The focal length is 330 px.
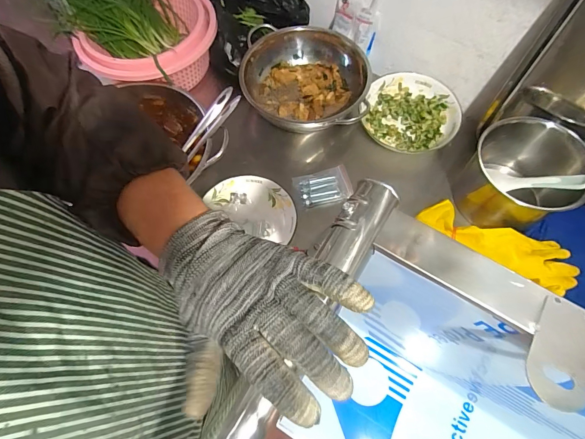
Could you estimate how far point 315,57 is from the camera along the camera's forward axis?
0.751 metres

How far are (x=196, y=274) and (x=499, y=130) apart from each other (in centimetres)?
63.0

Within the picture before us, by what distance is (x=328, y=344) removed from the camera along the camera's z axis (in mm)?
199

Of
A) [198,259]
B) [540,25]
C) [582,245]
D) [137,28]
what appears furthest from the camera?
[137,28]

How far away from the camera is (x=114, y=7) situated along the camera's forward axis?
69.3 centimetres

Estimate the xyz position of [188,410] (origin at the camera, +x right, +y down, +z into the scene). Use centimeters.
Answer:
(-6.8, 12.4, 20.7)

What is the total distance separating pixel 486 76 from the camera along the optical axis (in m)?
0.665

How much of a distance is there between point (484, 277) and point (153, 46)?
776 millimetres

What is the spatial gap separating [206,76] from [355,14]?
0.350 meters

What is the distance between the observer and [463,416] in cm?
45.0

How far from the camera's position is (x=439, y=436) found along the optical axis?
0.441 m

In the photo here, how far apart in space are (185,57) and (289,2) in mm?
270

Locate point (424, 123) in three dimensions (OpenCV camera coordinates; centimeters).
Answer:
(27.2, -19.7, 70.2)

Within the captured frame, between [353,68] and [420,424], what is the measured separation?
71.6 centimetres

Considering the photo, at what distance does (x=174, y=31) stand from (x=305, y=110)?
38.3 centimetres

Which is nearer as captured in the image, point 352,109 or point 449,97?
point 352,109

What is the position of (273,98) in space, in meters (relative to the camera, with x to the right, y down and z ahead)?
(-0.043, -0.264, 0.737)

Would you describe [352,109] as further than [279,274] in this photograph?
Yes

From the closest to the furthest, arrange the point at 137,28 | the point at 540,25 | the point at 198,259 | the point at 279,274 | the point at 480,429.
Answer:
the point at 279,274 → the point at 198,259 → the point at 480,429 → the point at 540,25 → the point at 137,28

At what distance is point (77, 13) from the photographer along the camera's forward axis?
68.0cm

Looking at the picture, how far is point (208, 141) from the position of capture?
59.6 centimetres

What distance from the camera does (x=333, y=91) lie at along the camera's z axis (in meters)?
0.736
